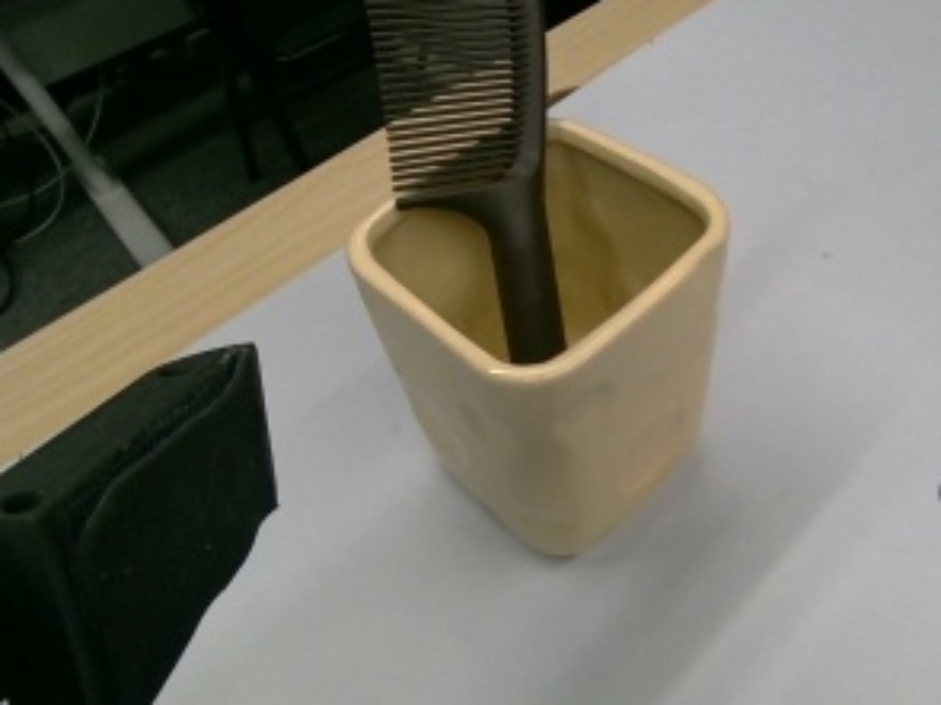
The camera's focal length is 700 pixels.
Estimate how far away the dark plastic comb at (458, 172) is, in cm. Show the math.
Actual size ≈ 4.2 cm
Opposite edges: (393, 177), (542, 167)
Apparent size = √((542 - 393)² + (177 - 167)²) = 149 px
Distance from the camera = focal length · actual size / apparent size = 700 · 4.2 / 149 = 19.7 cm
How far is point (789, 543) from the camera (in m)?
0.235
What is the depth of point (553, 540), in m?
0.221
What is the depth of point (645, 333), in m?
0.167
